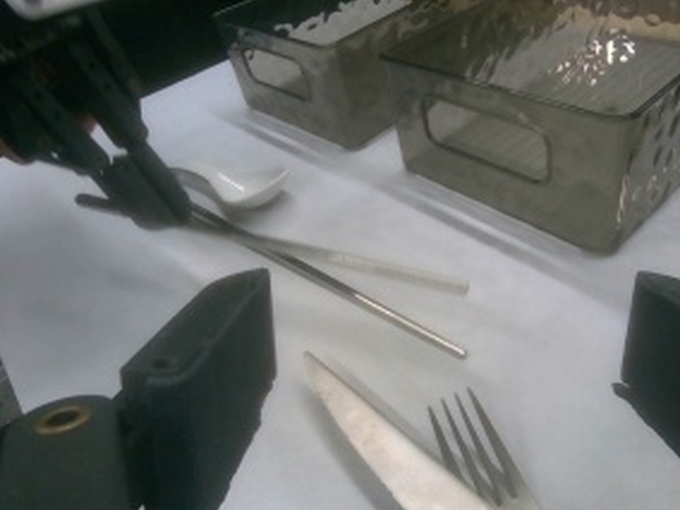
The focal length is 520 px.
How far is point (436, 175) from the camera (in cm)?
31.7
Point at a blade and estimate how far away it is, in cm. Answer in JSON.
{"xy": [434, 499], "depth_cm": 17.2}
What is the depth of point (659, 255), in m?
0.252
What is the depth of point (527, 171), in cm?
27.3
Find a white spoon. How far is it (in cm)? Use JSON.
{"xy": [245, 187], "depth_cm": 33.6}
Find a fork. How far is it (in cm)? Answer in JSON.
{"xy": [501, 487], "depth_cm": 18.2}
